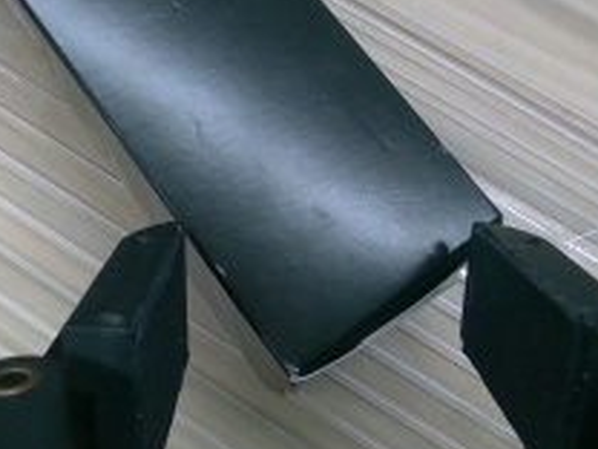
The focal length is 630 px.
Of the black box at pixel (240, 102) and the surface at (495, 99), the one nearer the lens is the black box at pixel (240, 102).
Comparing how far the surface at (116, 185) and the surface at (389, 194) are from the camera, the farther is the surface at (116, 185).
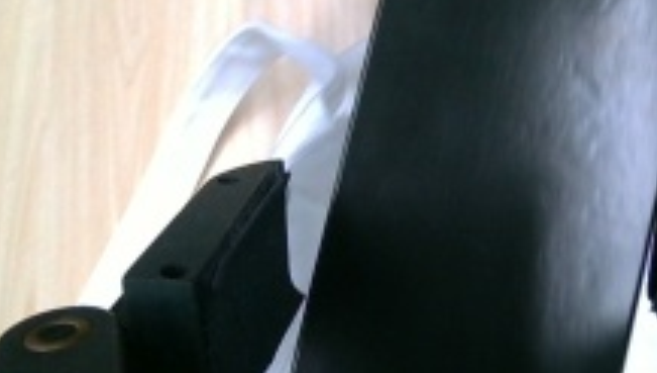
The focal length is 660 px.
Of the flat black slab at pixel (516, 195) and the surface at (198, 180), the one nearer the lens is the flat black slab at pixel (516, 195).
Comparing how far the surface at (522, 283) and the surface at (49, 289) are from the camera, the farther is the surface at (49, 289).
